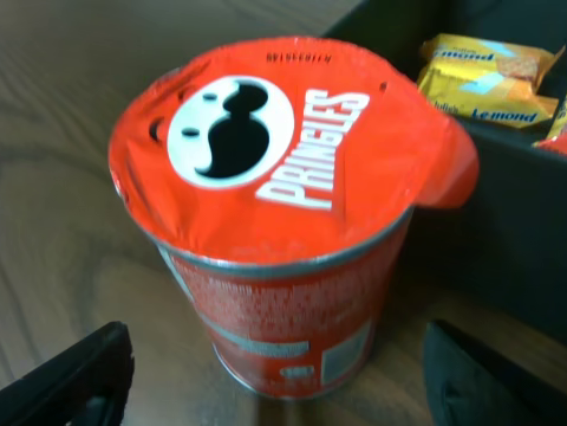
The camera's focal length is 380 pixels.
* **the red can offset left or right:** 3 mm to the right.
* **the yellow Apollo packet @ [481, 76] offset left or right:** 110 mm to the right.
* **gripper advance to level with the red can:** 7 mm.
